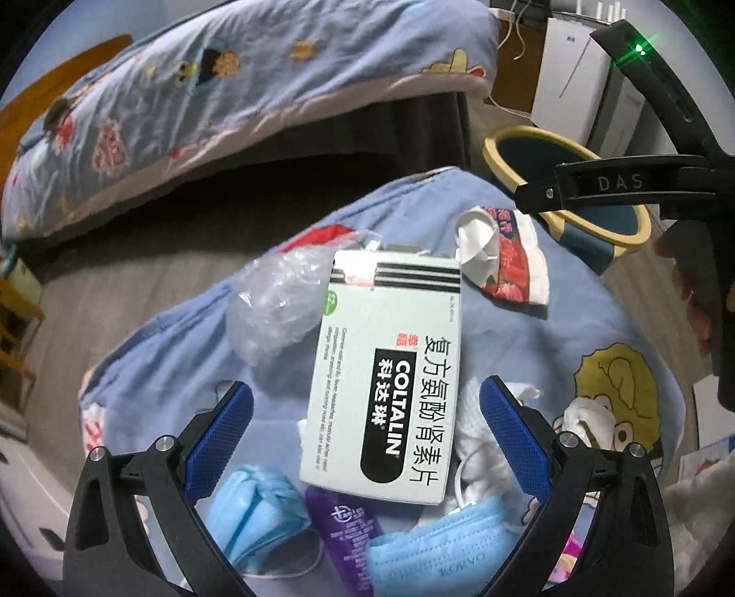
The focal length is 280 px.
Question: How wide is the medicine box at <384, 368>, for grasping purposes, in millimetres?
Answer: 71 millimetres

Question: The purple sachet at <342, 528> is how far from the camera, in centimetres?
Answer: 11 centimetres

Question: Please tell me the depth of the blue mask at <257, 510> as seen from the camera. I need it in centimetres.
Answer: 12 centimetres

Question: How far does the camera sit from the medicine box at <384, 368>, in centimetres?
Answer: 13 centimetres

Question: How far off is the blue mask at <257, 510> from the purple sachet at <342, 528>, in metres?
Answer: 0.05 metres

